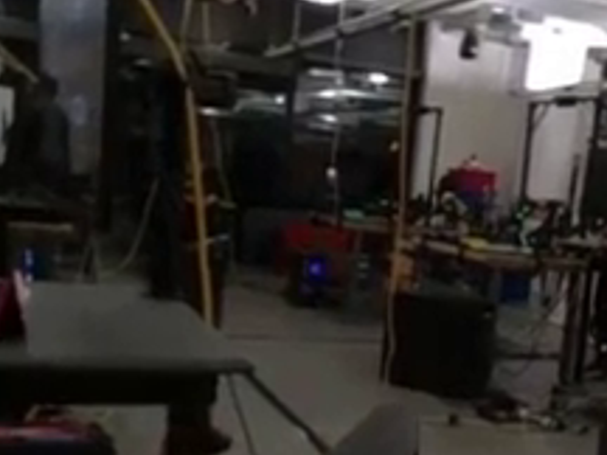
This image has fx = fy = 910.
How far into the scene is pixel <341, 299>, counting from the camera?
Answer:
roughly 5.85 meters
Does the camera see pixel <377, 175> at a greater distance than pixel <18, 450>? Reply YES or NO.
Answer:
YES
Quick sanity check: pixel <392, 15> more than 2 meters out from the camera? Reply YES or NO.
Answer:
YES
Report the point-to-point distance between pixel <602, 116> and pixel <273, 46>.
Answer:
roughly 2.06 meters
